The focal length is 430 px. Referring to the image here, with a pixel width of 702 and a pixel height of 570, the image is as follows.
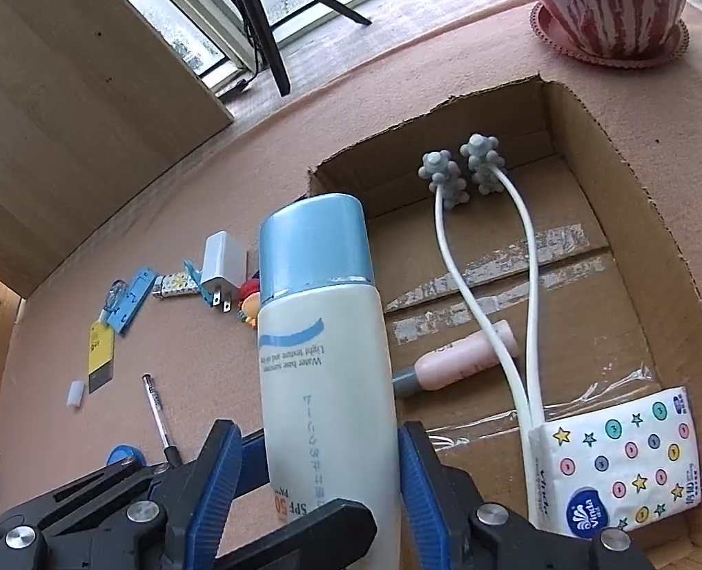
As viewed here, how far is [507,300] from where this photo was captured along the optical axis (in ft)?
0.76

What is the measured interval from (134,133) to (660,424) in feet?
1.96

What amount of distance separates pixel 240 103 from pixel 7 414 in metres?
0.61

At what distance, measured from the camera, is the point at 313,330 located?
4.33 inches

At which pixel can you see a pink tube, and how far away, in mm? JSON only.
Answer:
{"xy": [460, 364], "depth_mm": 211}

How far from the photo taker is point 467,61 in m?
0.35

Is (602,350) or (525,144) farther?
(525,144)

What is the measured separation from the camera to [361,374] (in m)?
0.11

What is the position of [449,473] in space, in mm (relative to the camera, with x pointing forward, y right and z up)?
(90, 24, -43)

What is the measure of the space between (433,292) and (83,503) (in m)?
0.21

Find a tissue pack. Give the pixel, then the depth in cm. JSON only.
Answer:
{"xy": [618, 464], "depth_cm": 13.3}

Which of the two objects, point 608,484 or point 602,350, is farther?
point 602,350

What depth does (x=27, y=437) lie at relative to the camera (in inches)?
17.35

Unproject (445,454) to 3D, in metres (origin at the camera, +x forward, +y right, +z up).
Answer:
(0.207, 0.051, -0.088)

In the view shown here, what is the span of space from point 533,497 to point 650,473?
0.178 feet

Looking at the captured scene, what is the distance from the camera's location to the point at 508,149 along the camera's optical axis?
25.7cm

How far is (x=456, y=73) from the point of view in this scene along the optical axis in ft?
1.14

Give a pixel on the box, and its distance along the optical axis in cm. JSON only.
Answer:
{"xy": [653, 230], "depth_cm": 15.8}

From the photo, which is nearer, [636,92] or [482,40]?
[636,92]

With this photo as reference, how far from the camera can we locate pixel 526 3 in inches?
13.96
